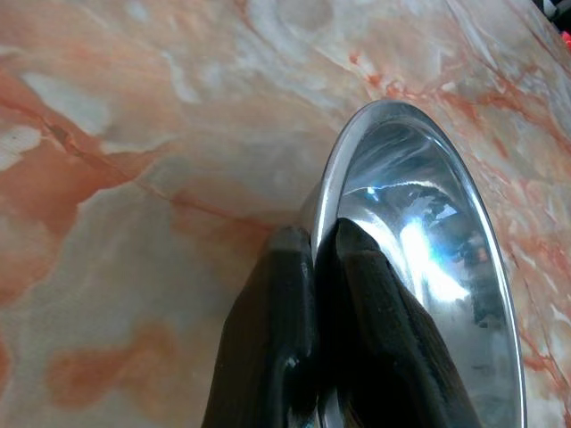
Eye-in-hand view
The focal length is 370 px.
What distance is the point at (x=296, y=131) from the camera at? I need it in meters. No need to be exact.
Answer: 0.22 m
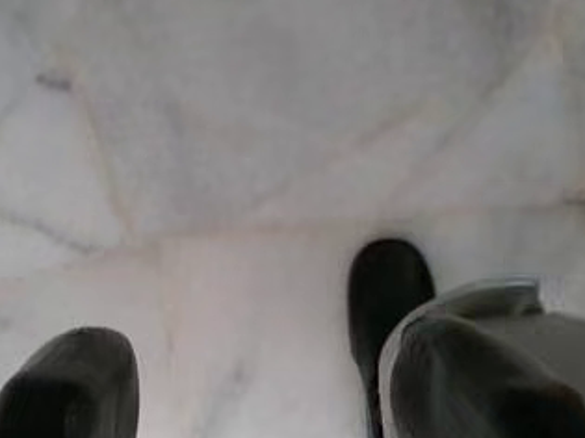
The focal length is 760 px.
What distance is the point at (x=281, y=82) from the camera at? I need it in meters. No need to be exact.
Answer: 0.65 m
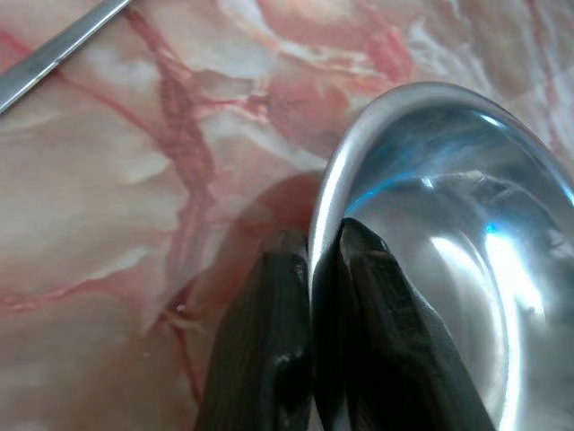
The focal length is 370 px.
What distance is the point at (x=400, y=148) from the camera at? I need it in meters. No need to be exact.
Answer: 0.14 m
